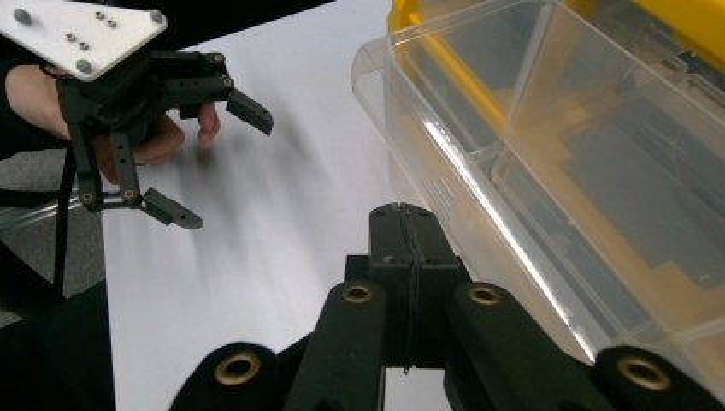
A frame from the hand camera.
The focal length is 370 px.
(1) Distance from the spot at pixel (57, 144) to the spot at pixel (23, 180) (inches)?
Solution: I get 52.5 in.
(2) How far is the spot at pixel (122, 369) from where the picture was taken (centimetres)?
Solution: That's 27.4 cm.
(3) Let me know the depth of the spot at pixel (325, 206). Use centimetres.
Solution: Somewhere near 32.9 cm.
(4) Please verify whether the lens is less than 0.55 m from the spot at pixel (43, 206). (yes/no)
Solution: no
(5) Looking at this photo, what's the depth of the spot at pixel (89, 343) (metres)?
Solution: Maybe 0.342 m.
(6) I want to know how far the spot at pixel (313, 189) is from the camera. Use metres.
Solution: It's about 0.339 m away.
